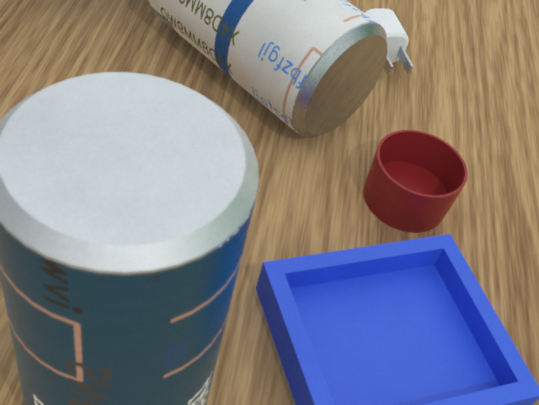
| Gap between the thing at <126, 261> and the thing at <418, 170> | 11 cm |
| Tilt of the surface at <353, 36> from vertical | 44° |
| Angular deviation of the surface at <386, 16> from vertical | 90° |
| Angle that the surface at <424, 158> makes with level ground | 88° |
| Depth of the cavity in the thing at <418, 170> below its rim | 2 cm |
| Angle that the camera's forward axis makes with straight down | 42° |
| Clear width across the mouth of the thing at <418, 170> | 4 cm |
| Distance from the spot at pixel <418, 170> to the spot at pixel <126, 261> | 23 cm |
